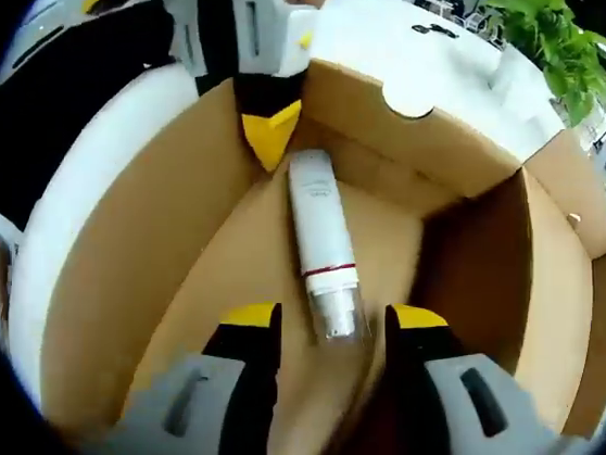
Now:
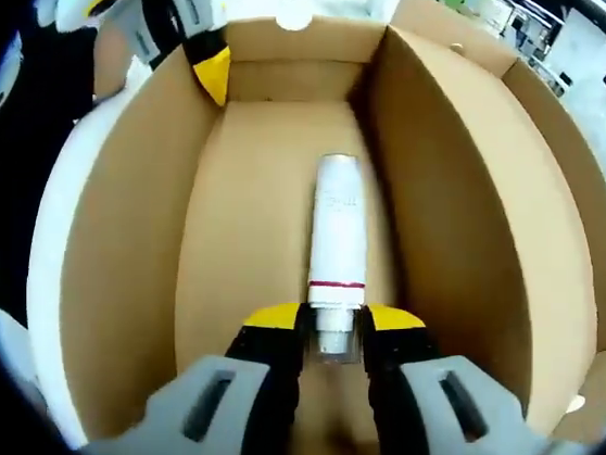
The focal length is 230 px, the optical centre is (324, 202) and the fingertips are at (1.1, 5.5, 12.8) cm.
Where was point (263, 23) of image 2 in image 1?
[365, 85]
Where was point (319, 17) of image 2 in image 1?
[440, 116]
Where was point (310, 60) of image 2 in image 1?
[405, 163]
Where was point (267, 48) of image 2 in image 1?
[359, 121]
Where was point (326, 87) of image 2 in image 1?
[408, 197]
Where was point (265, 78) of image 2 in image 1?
[342, 152]
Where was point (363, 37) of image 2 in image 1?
[484, 169]
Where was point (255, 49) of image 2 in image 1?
[342, 115]
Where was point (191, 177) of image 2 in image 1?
[210, 234]
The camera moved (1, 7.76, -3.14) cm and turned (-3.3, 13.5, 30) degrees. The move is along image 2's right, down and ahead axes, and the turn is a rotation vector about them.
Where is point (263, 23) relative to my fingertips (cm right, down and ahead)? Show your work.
Match in image 1: (365, 85)
Lens distortion: too large to triangulate
Depth by eye ≈ 13.5 cm
Right of the camera ≈ -4.8 cm
Down from the camera ≈ -14.2 cm
From the fingertips = (right, down, depth) - fingertips = (-4.8, -14.2, 13.5) - (1.1, 5.5, 12.8) = (-5.9, -19.7, 0.7) cm
Is that point where the fingertips would close? no
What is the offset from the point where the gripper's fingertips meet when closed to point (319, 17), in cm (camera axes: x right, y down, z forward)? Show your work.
Match in image 1: (440, 116)
Lens distortion: too large to triangulate
Depth by eye ≈ 13.9 cm
Right of the camera ≈ -0.4 cm
Down from the camera ≈ -14.8 cm
From the fingertips = (right, down, depth) - fingertips = (-0.4, -14.8, 13.9) - (1.1, 5.5, 12.8) = (-1.5, -20.3, 1.1) cm
Is that point where the fingertips would close? no
